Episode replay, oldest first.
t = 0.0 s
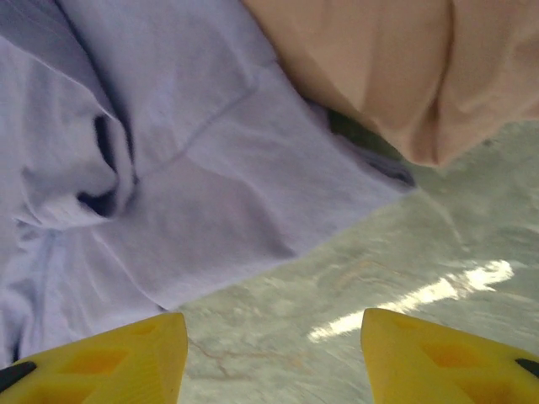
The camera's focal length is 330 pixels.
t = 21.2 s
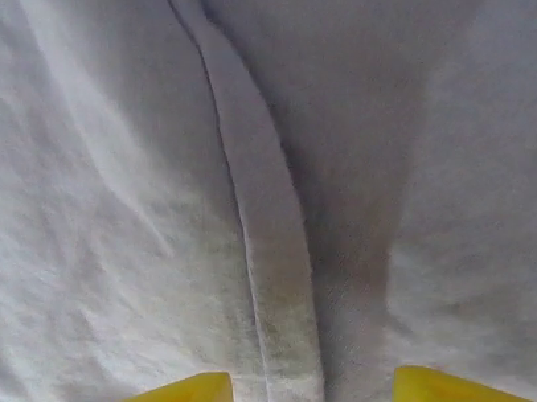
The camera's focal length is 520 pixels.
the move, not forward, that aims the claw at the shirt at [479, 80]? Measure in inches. 1.2 inches to the right, then 2.0 inches up
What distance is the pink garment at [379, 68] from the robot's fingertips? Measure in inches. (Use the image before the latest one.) About 3.0 inches
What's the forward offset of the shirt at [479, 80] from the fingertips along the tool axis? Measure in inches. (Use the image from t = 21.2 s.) About 0.9 inches
